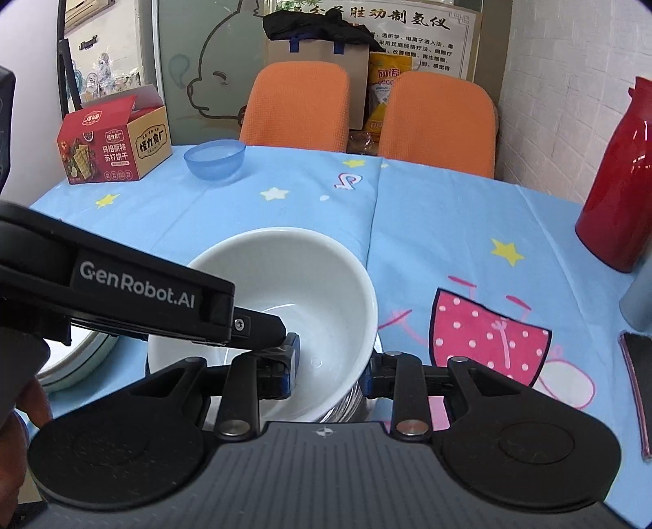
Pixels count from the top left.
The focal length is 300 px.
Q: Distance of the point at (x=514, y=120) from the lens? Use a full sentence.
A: From the viewpoint of this photo, the point at (x=514, y=120) is 85.9 cm away.
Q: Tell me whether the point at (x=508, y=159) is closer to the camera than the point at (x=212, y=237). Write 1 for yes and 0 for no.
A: 0
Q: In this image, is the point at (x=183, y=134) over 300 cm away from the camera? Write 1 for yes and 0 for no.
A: 0
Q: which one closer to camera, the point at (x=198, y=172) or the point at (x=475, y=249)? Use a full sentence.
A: Between the point at (x=198, y=172) and the point at (x=475, y=249), the lens is nearest to the point at (x=475, y=249).
